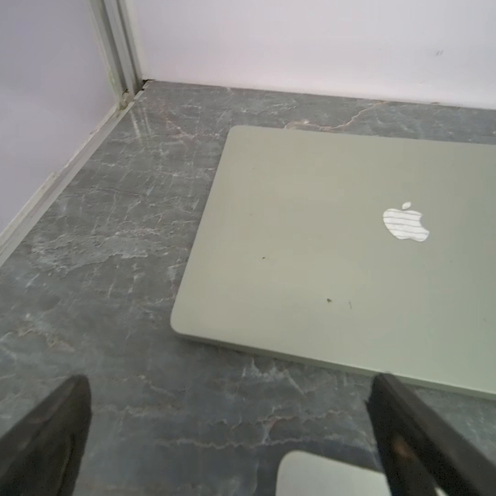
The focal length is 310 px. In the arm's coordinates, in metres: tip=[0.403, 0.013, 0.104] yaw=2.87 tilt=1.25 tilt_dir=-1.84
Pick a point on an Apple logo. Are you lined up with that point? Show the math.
Apple logo: pixel (404, 226)
Going straight down, the gripper lands at: (228, 450)
Error right in the picture ≈ 0.135 m
Error up in the picture ≈ 0.124 m
Picture right, in the arm's axes = (cos(yaw), sin(yaw)) = (cos(2.87), sin(2.87)) = (-0.963, 0.268)
Picture up, in the arm's axes = (-sin(yaw), cos(yaw)) = (-0.268, -0.963)
Move = error right × picture right + error up × picture up = 0.135 × (-0.963, 0.268) + 0.124 × (-0.268, -0.963) = (-0.163, -0.083) m
Target = tip + move = (0.403, 0.013) + (-0.163, -0.083) = (0.240, -0.070) m
Distance to move = √((-0.163)² + (-0.083)²) = 0.183 m
Lined up (within 0.02 m)? 0.183 ≥ 0.02, so no
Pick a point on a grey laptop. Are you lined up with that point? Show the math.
Grey laptop: pixel (450, 264)
Going straight down, the gripper lands at: (228, 450)
Error right in the picture ≈ 0.152 m
Error up in the picture ≈ 0.092 m
Picture right, in the arm's axes = (cos(yaw), sin(yaw)) = (cos(2.87), sin(2.87)) = (-0.963, 0.268)
Picture up, in the arm's axes = (-sin(yaw), cos(yaw)) = (-0.268, -0.963)
Move = error right × picture right + error up × picture up = 0.152 × (-0.963, 0.268) + 0.092 × (-0.268, -0.963) = (-0.171, -0.048) m
Target = tip + move = (0.403, 0.013) + (-0.171, -0.048) = (0.232, -0.035) m
Distance to move = √((-0.171)² + (-0.048)²) = 0.178 m
Lined up (within 0.02 m)? 0.178 ≥ 0.02, so no
